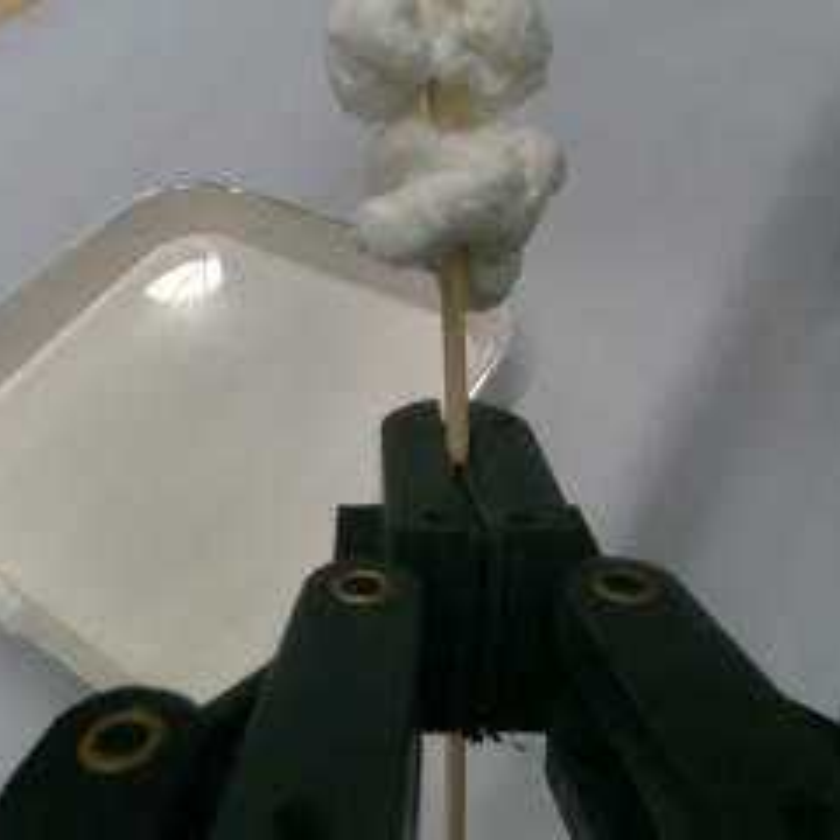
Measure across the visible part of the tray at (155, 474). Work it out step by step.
Physical size ≈ 15.2 cm
Edge pixels: (11, 623), (295, 207)
Apparent size = √((295 − 11)² + (623 − 207)²) = 504 px
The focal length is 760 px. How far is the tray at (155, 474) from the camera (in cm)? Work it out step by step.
Depth = focal length × physical size ÷ apparent size = 760 × 15.2 ÷ 504 = 22.9 cm
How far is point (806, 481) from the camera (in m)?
0.188
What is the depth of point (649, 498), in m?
0.192
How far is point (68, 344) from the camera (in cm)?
25.2
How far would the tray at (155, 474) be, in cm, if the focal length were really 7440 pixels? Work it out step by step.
Depth = focal length × physical size ÷ apparent size = 7440 × 15.2 ÷ 504 = 224.4 cm
